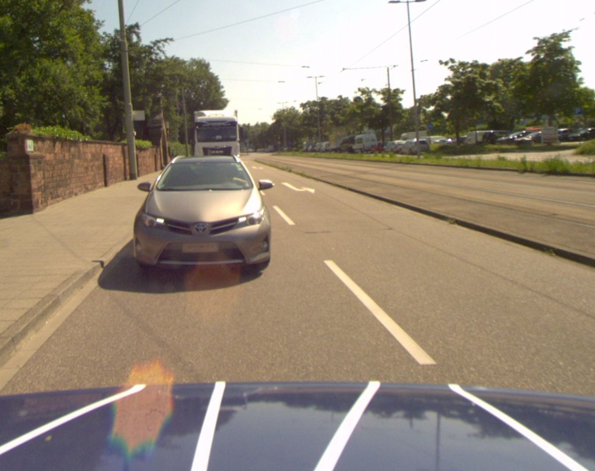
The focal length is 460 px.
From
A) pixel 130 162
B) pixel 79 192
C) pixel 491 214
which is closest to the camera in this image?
pixel 491 214

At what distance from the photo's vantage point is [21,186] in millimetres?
10429

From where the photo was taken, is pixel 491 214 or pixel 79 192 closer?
pixel 491 214

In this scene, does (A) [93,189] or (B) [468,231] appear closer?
(B) [468,231]

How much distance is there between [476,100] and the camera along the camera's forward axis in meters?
43.2

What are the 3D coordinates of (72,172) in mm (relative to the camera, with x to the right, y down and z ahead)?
(-7548, -2012, 14099)

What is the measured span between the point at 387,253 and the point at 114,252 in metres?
4.36

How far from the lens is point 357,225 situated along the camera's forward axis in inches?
392

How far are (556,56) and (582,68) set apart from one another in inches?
151

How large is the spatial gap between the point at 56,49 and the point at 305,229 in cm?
3166

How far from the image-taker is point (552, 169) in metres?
17.0

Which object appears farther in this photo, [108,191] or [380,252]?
[108,191]

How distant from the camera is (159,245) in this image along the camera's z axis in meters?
5.14

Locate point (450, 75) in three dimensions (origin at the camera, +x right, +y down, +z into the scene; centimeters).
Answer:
(1469, -1594, 4620)

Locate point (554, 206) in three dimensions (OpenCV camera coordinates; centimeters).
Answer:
(552, -74, 1125)

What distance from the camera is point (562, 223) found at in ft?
30.5

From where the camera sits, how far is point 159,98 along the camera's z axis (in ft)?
118

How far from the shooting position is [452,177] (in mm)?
19569

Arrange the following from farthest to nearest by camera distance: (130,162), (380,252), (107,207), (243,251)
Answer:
(130,162) > (107,207) > (380,252) > (243,251)

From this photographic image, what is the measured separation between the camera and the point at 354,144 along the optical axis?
68.7m

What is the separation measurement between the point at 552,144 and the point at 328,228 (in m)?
40.9

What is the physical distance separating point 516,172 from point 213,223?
16357mm

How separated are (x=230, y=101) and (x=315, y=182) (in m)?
56.1
